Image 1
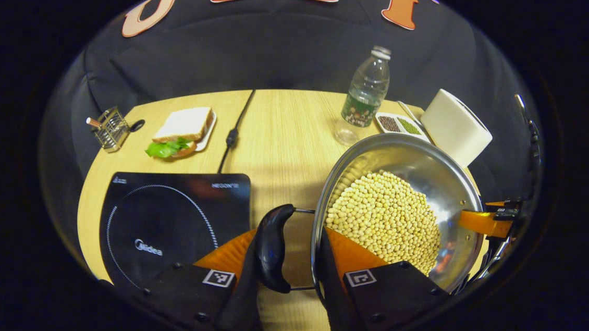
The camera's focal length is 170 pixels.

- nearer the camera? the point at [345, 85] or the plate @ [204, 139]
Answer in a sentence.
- In the comparison between the point at [345, 85] and the plate @ [204, 139], the closer to the camera is the plate @ [204, 139].
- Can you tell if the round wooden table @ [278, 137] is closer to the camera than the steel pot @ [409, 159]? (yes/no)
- no
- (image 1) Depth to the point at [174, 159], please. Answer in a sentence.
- The depth of the point at [174, 159] is 9.8 inches.
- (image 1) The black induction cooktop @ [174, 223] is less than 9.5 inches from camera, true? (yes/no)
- yes
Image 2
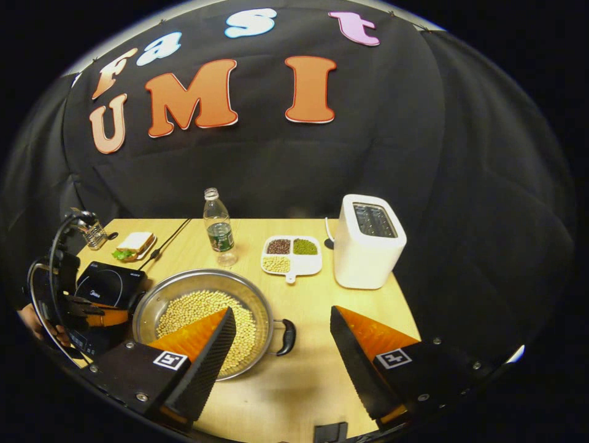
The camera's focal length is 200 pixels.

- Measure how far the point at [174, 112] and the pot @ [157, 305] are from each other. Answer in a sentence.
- The real-world distance between the point at [174, 112] and the pot @ [157, 305] is approximately 28.9 inches.
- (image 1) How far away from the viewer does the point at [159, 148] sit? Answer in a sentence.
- In camera coordinates, the point at [159, 148] has a depth of 8.8 inches.
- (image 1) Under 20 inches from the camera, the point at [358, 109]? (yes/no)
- yes
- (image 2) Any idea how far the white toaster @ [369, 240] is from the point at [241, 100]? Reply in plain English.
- Straight-line distance, the white toaster @ [369, 240] to the point at [241, 100]: 25.7 inches.
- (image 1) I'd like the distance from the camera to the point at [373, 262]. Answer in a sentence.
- Along the camera's viewing axis, the point at [373, 262] is 3.0 inches out.
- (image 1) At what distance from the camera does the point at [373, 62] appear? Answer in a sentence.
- The picture puts the point at [373, 62] at a depth of 7.5 inches.
